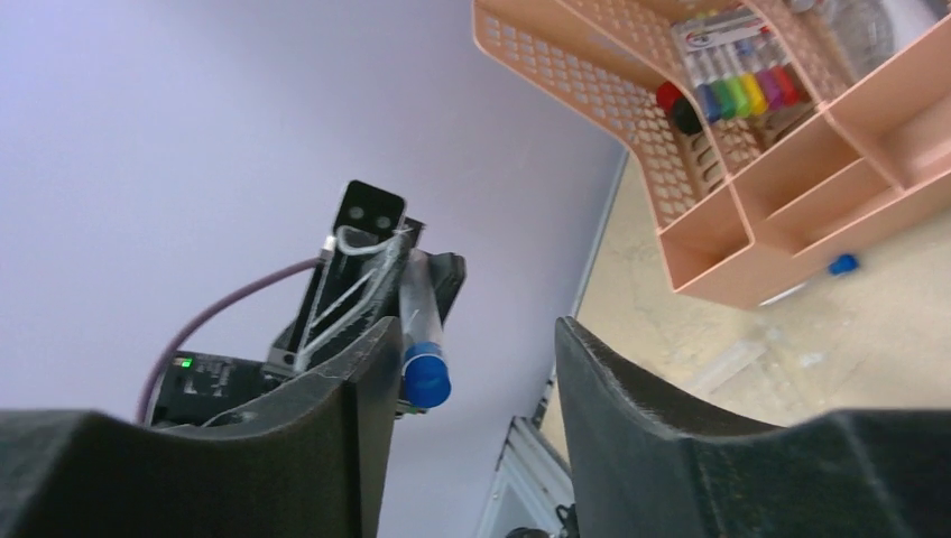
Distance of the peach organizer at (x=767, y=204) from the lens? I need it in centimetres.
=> 39.8
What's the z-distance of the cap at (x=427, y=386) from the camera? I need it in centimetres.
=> 13.2
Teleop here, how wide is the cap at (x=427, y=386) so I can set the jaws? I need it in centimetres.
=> 1.2
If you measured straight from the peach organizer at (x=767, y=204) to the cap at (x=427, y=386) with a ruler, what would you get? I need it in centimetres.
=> 37.4
